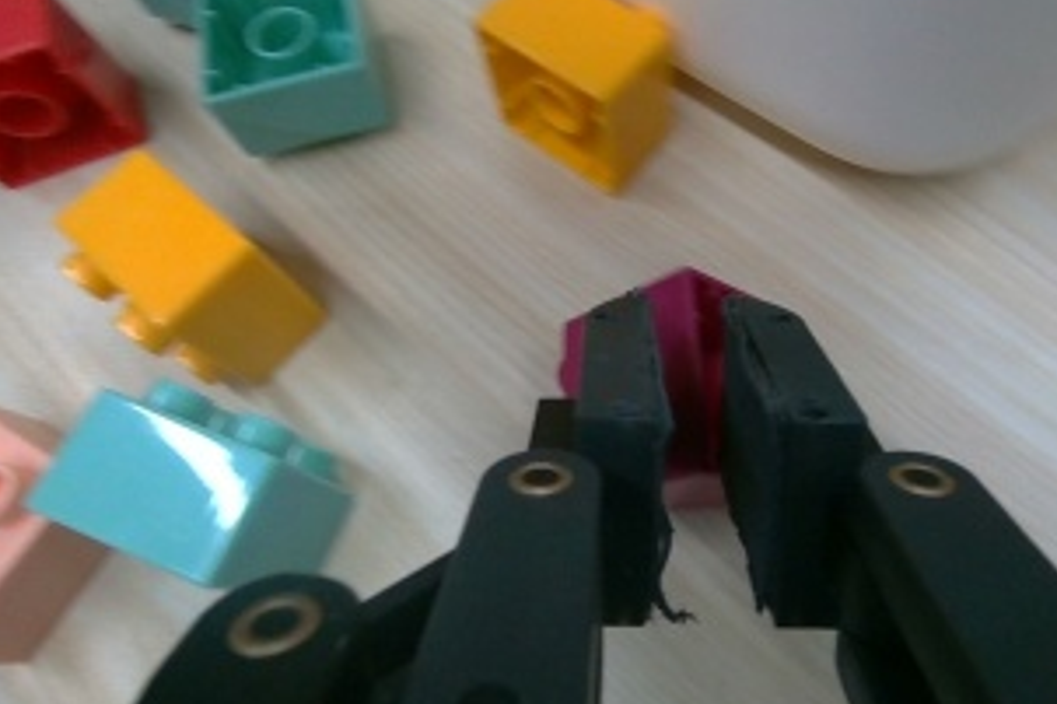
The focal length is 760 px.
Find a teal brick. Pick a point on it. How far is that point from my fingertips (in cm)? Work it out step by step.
Where the fingertips would meet: pixel (681, 351), depth ~ 11.2 cm
Teal brick: pixel (187, 481), depth ~ 10.6 cm
Ahead = object depth - fingertip depth = 10.6 - 11.2 = -0.6 cm
Right of the fingertips ~ -7.0 cm
Down from the fingertips ~ 1.8 cm
Straight-line distance = sqrt(ahead**2 + right**2 + down**2) = sqrt((-0.6)**2 + (-7.0)**2 + 1.8**2) = 7.3 cm
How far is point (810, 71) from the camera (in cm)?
12.9
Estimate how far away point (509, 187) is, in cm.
16.0
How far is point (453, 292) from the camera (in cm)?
15.1
